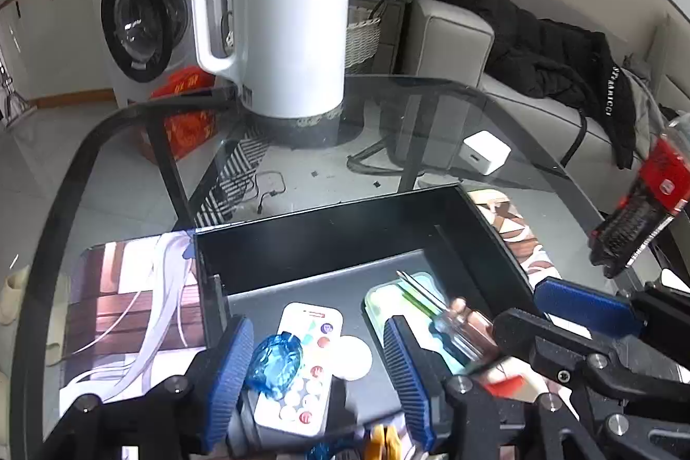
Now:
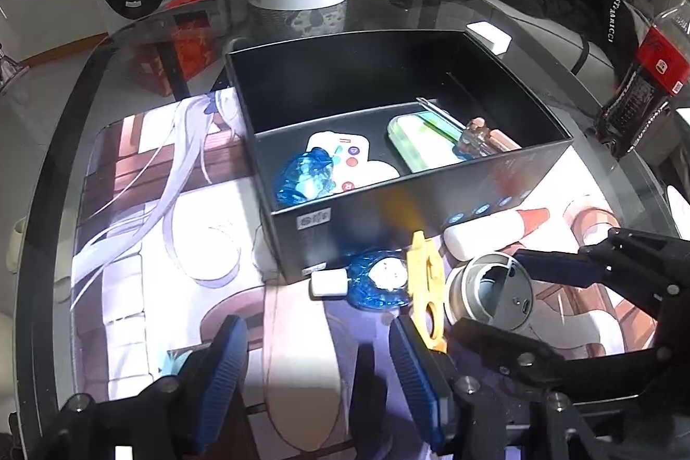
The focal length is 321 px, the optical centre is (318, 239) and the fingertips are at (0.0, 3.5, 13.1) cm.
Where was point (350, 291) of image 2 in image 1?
out of view
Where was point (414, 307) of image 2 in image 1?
out of view
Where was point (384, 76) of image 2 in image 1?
[367, 239]
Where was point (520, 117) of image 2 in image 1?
[504, 289]
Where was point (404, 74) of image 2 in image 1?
[389, 231]
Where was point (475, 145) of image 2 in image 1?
[452, 330]
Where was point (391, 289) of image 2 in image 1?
out of view
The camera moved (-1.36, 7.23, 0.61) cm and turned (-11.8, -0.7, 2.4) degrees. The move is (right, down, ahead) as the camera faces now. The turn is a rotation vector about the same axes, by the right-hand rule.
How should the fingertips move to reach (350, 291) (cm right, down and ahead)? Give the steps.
In image 1: out of view, so can't triangulate
Depth ≈ 16.2 cm
Right of the camera = (x - centre x) * depth / focal length = (350 - 318) * 16.2 / 321 = 1.6 cm
Down from the camera = (y - centre y) * depth / focal length = (291 - 239) * 16.2 / 321 = 2.6 cm
From the fingertips = (right, down, depth) - fingertips = (1.6, 2.6, 16.2) - (0.0, 3.5, 13.1) = (1.6, -0.9, 3.1) cm
If I closed now, would that point be between the fingertips? no
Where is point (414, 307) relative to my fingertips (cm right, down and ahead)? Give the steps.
In image 1: out of view, so can't triangulate
Depth ≈ 15.0 cm
Right of the camera ≈ 4.7 cm
Down from the camera ≈ 3.3 cm
From the fingertips = (right, down, depth) - fingertips = (4.7, 3.3, 15.0) - (0.0, 3.5, 13.1) = (4.7, -0.2, 1.9) cm
If I closed now, would that point be between the fingertips? no
